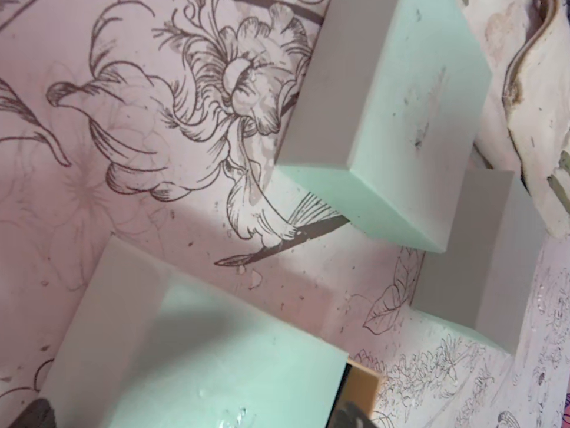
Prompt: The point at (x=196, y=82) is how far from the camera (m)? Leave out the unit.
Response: 0.134

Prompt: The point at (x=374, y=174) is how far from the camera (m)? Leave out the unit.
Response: 0.157

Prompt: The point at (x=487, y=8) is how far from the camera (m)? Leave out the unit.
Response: 0.282

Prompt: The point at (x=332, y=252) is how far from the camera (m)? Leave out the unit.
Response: 0.207

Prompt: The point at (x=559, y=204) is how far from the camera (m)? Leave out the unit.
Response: 0.459

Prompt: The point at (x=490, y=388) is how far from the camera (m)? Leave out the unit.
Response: 0.427

